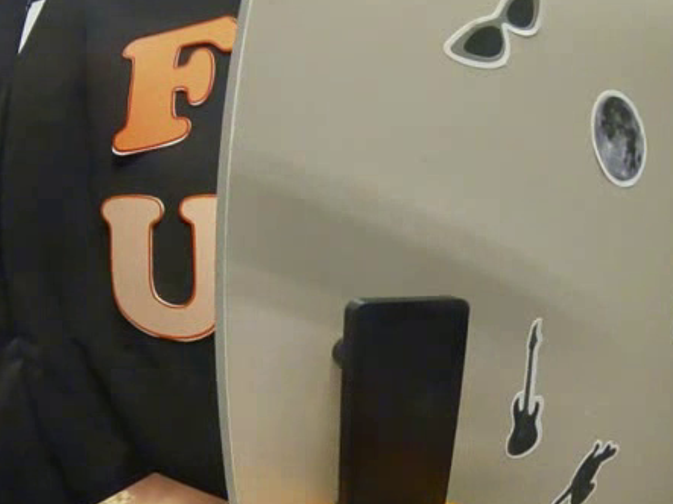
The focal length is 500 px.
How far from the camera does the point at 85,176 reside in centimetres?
86.6

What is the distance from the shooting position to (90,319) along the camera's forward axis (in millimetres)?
854

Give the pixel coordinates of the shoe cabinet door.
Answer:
(468, 239)

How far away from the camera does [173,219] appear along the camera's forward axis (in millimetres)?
818

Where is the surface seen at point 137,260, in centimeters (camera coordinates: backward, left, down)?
(-83.3, 35.2, 1.0)

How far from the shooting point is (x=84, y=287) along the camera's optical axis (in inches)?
33.71

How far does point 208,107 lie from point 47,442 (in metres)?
0.812

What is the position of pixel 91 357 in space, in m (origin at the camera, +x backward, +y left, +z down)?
(-0.857, 0.476, 0.217)

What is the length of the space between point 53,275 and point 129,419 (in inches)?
13.74

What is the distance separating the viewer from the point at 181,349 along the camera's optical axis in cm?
82.3

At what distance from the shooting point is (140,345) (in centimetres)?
83.8

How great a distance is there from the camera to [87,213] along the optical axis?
85.9cm

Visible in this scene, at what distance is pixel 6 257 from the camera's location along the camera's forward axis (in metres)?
0.845

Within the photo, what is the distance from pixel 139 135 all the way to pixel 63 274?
1.085 feet

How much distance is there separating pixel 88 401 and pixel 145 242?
37.8cm
